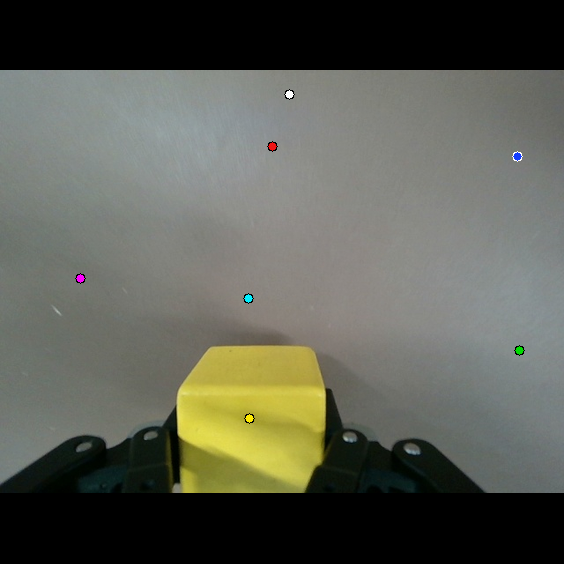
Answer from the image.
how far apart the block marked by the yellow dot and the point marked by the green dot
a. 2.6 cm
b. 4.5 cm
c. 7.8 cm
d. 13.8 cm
d
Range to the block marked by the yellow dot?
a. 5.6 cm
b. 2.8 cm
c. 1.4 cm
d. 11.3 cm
d
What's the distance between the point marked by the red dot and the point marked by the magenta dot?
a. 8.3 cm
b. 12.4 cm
b
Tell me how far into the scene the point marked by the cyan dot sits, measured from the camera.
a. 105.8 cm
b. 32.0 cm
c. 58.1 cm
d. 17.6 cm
d
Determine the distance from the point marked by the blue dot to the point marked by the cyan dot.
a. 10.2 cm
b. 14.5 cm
b
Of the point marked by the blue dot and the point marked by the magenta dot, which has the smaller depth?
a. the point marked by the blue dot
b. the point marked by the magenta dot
a
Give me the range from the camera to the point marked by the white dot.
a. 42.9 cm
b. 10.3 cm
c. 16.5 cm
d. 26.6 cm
c
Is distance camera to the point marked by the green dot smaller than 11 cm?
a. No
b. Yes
a
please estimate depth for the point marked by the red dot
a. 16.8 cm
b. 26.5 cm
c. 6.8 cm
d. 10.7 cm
a
